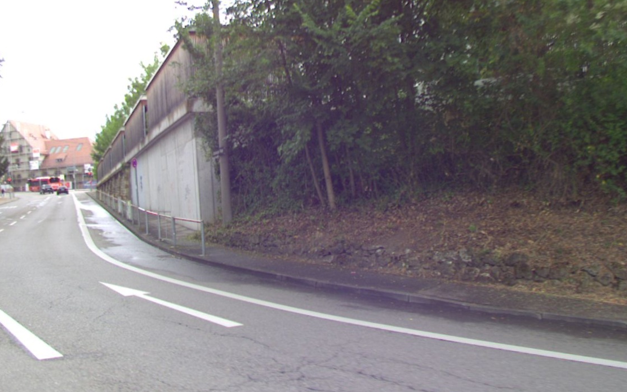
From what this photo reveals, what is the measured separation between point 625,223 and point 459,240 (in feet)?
8.56

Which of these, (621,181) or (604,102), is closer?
(604,102)

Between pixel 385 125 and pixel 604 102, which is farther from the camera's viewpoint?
pixel 385 125

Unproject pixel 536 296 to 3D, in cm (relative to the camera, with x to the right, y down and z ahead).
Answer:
(349, 155, 931)

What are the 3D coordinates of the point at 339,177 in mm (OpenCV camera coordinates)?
(614, -454, 14356)

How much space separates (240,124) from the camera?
56.2 ft

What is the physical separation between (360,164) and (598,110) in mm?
5167

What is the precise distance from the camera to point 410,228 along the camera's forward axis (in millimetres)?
12006

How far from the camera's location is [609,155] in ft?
33.4

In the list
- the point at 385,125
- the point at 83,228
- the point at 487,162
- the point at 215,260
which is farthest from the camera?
the point at 83,228

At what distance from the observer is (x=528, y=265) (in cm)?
981

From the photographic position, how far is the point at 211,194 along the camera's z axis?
65.9 ft

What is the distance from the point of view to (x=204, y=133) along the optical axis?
18.3m

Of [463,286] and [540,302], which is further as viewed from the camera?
[463,286]

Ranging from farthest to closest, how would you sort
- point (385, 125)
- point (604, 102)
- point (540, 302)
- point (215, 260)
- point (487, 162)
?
point (215, 260) > point (385, 125) > point (487, 162) > point (604, 102) > point (540, 302)

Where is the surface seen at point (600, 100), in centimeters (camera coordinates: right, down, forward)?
(499, -163, 1050)

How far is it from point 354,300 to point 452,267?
1.88 m

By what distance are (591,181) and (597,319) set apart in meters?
3.75

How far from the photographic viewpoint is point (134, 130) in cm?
3402

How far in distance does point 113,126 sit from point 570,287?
52575mm

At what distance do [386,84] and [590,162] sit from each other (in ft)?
12.6

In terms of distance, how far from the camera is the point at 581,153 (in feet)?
34.5

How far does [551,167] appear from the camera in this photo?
11350mm
